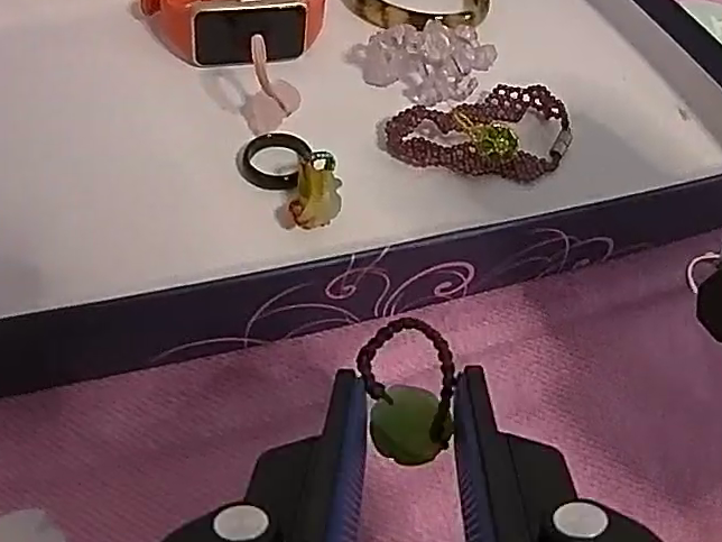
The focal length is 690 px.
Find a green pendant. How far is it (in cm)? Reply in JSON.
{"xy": [400, 421], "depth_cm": 11.9}
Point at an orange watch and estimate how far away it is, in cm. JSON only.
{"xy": [207, 6], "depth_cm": 22.6}
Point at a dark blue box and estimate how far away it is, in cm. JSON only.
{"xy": [27, 350], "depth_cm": 13.6}
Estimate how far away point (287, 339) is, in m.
0.171
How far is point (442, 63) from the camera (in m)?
0.248
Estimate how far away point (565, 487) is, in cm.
8.7
